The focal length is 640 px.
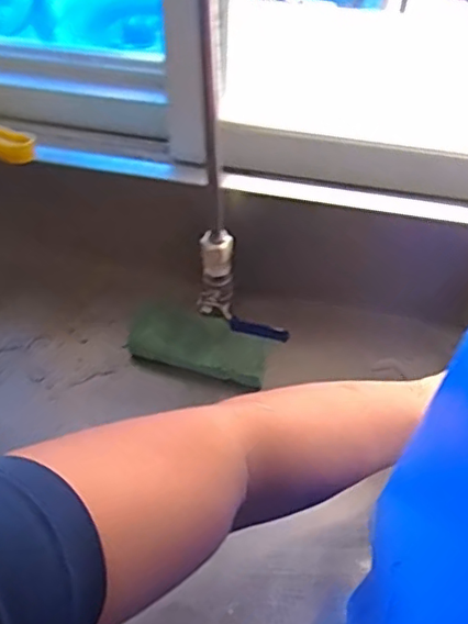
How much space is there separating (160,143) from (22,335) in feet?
0.849

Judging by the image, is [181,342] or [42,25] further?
[42,25]

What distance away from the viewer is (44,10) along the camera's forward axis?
871mm

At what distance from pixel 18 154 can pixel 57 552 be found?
478 mm

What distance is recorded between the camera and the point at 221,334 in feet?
2.177

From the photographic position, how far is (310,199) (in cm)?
63.0

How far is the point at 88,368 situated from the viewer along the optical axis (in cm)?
68.6

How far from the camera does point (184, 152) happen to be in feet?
2.249

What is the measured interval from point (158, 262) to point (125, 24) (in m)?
0.337

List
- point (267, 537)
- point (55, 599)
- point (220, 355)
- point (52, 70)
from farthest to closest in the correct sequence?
point (52, 70), point (220, 355), point (267, 537), point (55, 599)

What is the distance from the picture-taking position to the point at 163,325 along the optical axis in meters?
0.675

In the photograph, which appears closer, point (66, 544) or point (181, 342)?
point (66, 544)

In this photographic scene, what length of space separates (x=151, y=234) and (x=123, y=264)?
5.3 cm

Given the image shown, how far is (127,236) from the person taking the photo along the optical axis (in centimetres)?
75.1

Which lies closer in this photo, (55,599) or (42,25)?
(55,599)

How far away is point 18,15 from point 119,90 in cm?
26.5

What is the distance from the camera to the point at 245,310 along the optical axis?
709mm

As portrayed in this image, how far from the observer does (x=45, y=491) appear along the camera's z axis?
263 millimetres

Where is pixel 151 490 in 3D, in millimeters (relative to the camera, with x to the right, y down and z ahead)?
(-39, 84, 295)

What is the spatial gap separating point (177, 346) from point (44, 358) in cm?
14.4

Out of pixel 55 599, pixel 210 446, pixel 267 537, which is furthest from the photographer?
pixel 267 537

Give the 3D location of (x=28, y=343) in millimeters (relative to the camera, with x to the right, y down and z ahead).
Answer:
(-225, 34, 691)

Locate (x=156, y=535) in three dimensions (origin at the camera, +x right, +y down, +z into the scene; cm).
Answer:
(-3.6, 10.4, 29.1)
